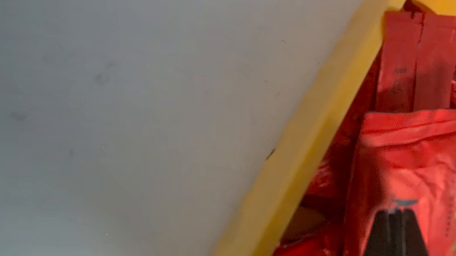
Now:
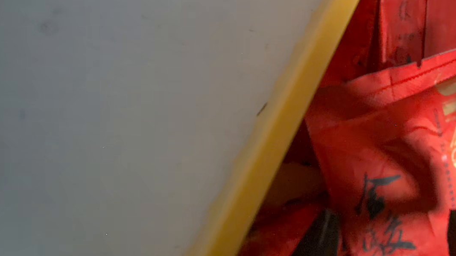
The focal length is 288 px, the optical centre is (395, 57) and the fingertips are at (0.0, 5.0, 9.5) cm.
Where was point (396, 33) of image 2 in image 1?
[389, 105]
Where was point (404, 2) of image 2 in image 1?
[397, 80]
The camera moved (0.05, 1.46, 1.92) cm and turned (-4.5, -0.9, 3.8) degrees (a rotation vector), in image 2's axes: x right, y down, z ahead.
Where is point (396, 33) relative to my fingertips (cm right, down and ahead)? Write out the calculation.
In image 1: (389, 105)
Lens distortion: small, but non-square pixels can throw off triangulation
Depth by eye ≈ 8.7 cm
Right of the camera = (x - centre x) * depth / focal length = (396 - 395) * 8.7 / 288 = 0.0 cm
Down from the camera = (y - centre y) * depth / focal length = (33 - 57) * 8.7 / 288 = -0.7 cm
Offset = (right, down, depth) - fingertips = (0.0, -0.7, 8.7) - (0.0, 5.0, 9.5) = (0.0, -5.7, -0.8) cm
Would the fingertips close on that exact spot? no
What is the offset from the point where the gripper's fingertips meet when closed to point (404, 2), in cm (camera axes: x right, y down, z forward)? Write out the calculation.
In image 1: (397, 80)
Lens distortion: small, but non-square pixels can throw off triangulation
Depth by eye ≈ 8.9 cm
Right of the camera = (x - centre x) * depth / focal length = (404 - 395) * 8.9 / 288 = 0.3 cm
Down from the camera = (y - centre y) * depth / focal length = (2 - 57) * 8.9 / 288 = -1.7 cm
Offset = (right, down, depth) - fingertips = (0.3, -1.7, 8.9) - (0.0, 5.0, 9.5) = (0.3, -6.7, -0.6) cm
Would the fingertips close on that exact spot? no
